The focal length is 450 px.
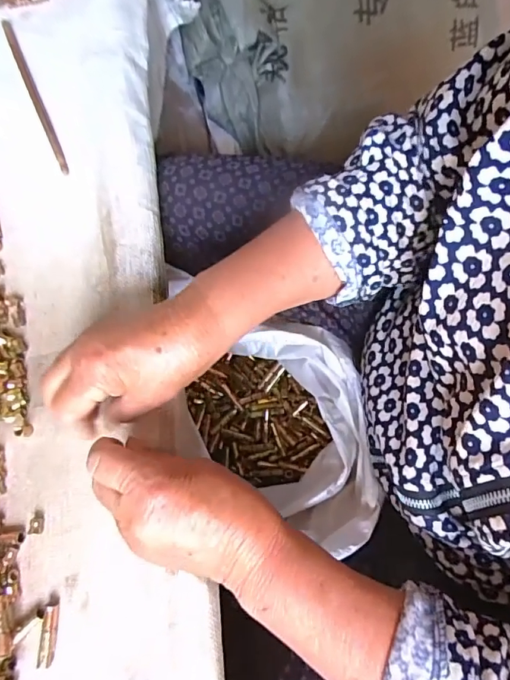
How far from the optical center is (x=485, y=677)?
222mm

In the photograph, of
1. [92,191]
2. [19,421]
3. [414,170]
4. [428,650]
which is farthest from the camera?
[92,191]

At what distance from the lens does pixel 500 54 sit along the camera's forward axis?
0.875 feet

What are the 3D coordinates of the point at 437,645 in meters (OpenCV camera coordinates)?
(0.099, 0.166, 0.232)

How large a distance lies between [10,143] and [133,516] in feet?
1.16

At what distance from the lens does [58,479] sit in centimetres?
33.7

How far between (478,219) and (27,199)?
0.36 m

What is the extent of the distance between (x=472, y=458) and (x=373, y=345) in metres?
0.16

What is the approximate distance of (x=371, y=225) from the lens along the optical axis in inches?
11.86

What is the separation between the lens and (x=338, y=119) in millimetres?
696

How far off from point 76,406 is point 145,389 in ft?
0.14

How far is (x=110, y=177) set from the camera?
1.263 feet

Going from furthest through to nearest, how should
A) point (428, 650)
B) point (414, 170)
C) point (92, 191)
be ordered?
point (92, 191)
point (414, 170)
point (428, 650)

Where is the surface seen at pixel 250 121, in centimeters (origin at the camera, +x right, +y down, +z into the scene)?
(-0.6, -32.4, 68.1)

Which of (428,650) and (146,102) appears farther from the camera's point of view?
(146,102)

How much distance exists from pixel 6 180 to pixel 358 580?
425mm

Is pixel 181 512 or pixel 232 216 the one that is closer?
pixel 181 512

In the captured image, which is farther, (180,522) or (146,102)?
(146,102)

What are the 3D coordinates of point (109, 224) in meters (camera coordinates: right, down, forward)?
(-0.119, -0.094, 0.378)

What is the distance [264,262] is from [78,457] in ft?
0.66

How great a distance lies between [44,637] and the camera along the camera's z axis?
30.6cm

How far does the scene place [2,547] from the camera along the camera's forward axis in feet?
1.07

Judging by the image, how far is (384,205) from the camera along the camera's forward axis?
30.0 centimetres
